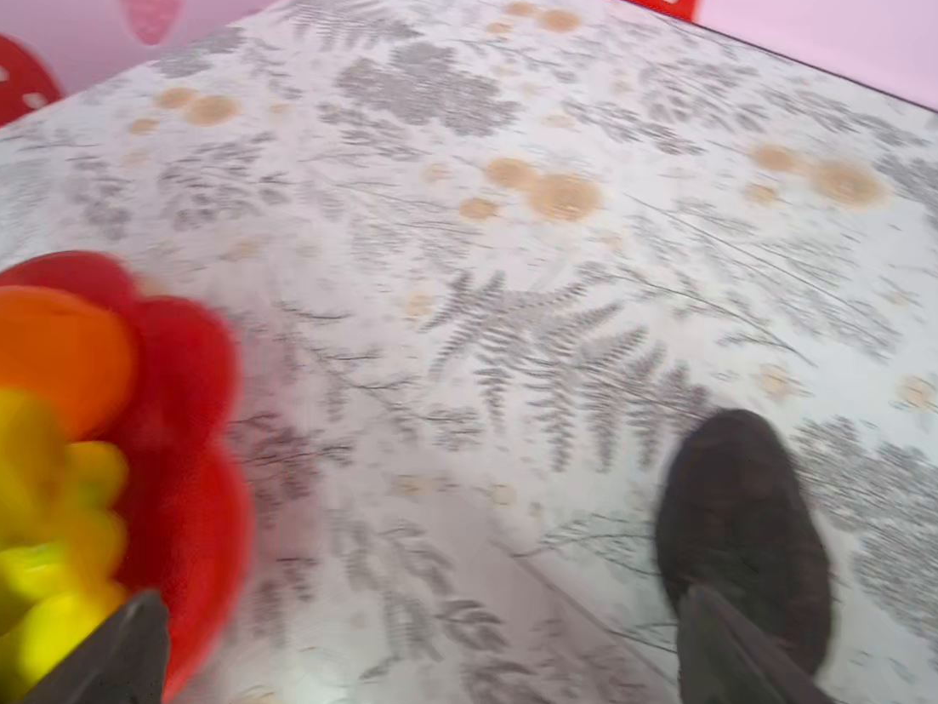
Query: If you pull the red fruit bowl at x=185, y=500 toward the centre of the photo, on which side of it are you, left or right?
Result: right
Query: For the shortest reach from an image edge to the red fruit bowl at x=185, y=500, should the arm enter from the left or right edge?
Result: left
